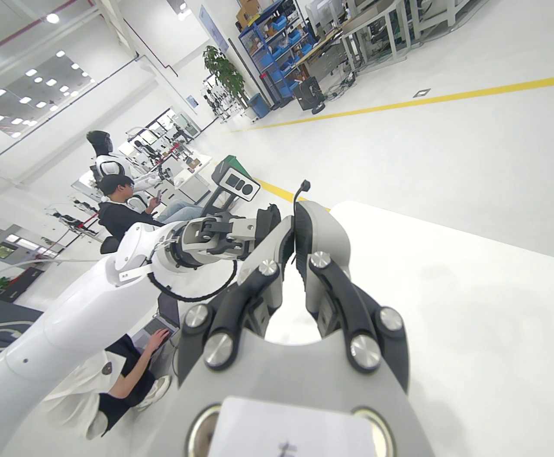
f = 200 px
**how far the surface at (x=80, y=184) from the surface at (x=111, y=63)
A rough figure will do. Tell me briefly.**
roughly 10 feet

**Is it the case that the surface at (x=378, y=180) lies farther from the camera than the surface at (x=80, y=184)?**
No.

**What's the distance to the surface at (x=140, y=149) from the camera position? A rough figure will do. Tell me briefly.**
Maybe 16 feet.

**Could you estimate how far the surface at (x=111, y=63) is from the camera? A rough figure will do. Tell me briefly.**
Estimated at 16 feet.

